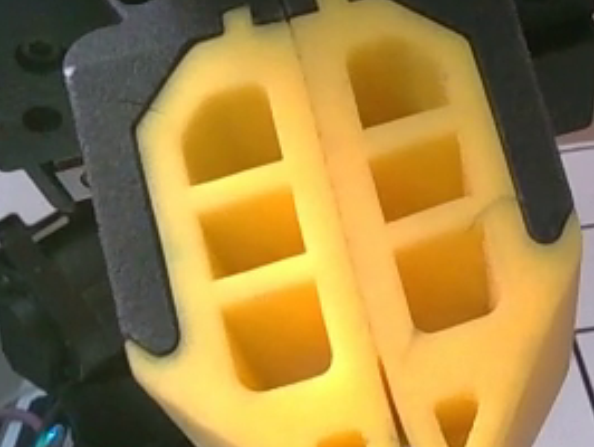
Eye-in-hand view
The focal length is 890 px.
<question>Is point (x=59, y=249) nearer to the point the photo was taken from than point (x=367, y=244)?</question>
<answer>no</answer>
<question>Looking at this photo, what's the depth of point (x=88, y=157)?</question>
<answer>Around 4.0 in.</answer>
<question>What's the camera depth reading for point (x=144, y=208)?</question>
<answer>Its depth is about 3.9 in.</answer>
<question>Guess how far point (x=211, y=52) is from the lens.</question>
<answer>It's 4.1 in away.</answer>
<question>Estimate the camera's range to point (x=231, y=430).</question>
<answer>About 3.6 in.</answer>
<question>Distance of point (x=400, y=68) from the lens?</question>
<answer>Looks like 4.1 in.</answer>
